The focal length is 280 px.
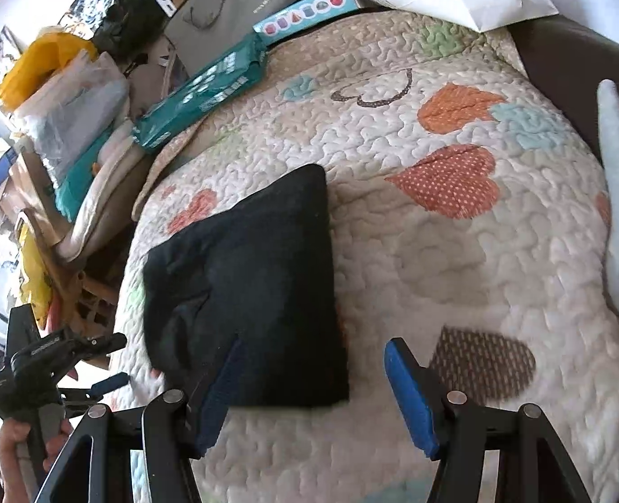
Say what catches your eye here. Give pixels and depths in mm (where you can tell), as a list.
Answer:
- grey bag [231, 7]
- quilted bedspread [430, 238]: 200 mm
- teal package [200, 93]: 413 mm
- black pants [250, 300]: 170 mm

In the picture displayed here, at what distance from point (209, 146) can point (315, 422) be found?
1.586 feet

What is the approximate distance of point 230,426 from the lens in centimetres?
19.5

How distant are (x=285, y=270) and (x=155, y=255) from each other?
14.3 cm

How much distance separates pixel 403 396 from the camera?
8.4 centimetres

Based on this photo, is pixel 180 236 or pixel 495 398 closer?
pixel 495 398

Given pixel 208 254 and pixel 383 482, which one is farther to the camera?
pixel 208 254

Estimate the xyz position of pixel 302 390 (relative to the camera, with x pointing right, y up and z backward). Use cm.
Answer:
(-0.4, -7.9, -14.4)

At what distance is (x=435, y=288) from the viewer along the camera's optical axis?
18.1cm

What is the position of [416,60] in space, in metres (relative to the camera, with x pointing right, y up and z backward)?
(0.162, 0.297, -0.327)

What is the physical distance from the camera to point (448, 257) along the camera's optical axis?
0.609 feet

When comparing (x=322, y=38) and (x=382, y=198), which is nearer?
(x=382, y=198)

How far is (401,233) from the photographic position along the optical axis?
21.4cm

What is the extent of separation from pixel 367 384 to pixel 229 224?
0.522ft

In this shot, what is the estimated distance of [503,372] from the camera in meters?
0.130

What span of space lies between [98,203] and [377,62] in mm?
633

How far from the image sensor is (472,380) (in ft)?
0.453

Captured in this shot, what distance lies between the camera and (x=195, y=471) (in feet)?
0.581
